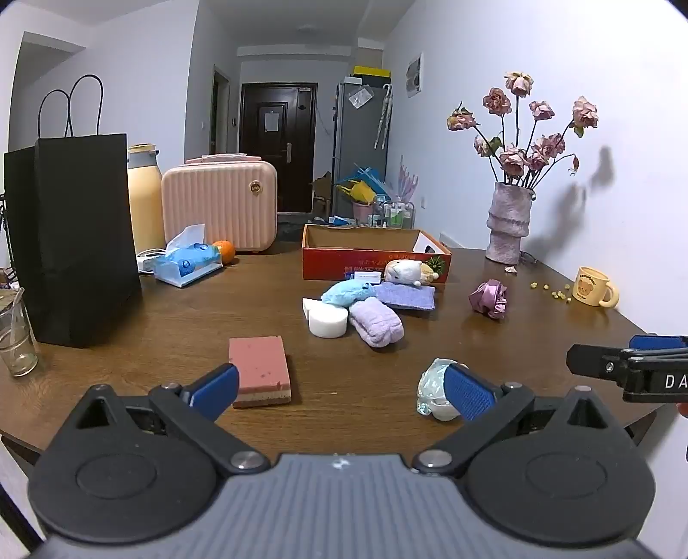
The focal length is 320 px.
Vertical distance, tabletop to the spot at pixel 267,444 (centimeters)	0.0
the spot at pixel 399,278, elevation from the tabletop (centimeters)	5.4
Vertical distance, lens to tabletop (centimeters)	26.4
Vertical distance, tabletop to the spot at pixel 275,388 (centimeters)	2.7
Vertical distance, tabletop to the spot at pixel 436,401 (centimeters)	3.3
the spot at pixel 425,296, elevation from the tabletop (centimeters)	3.4
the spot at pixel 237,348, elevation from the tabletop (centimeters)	3.2
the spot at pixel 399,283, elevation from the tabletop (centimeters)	4.2
